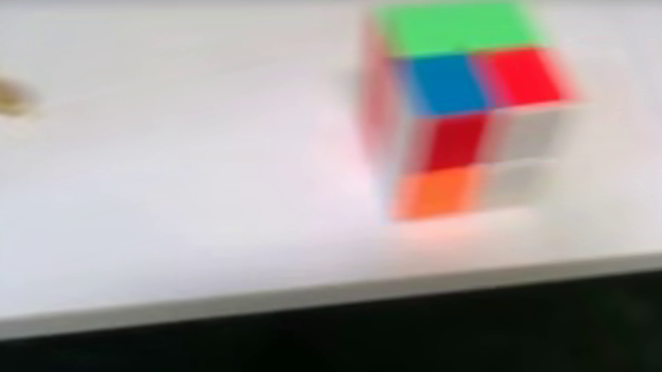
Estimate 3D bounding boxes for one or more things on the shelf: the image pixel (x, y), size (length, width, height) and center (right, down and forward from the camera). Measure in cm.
colorful puzzle cube: [464, 105]; [5.2, 5.1, 5.0]; [4.0, -2.2, 21.7] cm

